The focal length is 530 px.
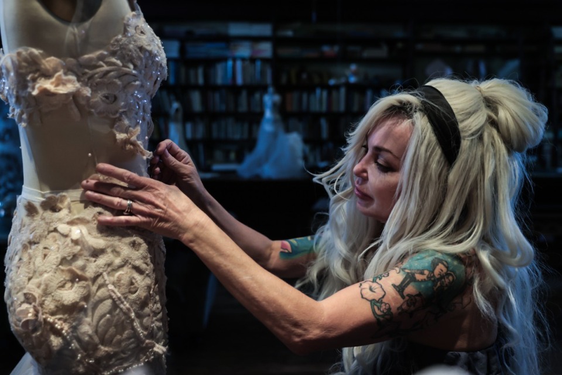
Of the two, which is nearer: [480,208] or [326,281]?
[480,208]

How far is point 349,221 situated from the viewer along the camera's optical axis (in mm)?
1457

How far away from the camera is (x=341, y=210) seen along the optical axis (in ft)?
4.86

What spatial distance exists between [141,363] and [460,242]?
731 millimetres

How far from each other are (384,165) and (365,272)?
0.28m

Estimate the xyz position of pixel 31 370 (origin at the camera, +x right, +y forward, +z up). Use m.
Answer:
(-0.51, 1.08, -0.37)

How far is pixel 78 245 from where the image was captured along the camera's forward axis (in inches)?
37.2

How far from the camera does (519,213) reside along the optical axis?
138 centimetres

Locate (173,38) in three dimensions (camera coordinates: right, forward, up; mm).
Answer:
(-1039, 5117, 1435)

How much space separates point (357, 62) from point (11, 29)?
4900mm

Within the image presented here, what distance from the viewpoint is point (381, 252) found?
49.2 inches

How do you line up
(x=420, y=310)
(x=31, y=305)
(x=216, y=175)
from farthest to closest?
(x=216, y=175), (x=420, y=310), (x=31, y=305)

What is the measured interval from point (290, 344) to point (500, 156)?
2.06 ft

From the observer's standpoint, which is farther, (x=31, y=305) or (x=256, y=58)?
(x=256, y=58)

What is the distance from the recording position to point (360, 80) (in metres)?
5.47

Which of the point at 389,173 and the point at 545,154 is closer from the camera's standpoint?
the point at 389,173

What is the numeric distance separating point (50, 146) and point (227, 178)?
2.56 meters

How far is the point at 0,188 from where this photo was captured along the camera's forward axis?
1997 millimetres

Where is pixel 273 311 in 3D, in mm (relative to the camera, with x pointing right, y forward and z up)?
(-16, 1054, -247)

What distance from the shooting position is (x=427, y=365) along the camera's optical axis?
4.00 feet

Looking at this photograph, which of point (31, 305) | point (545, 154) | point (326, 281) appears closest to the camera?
point (31, 305)

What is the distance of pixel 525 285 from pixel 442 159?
1.42ft

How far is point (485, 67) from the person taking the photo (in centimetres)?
578
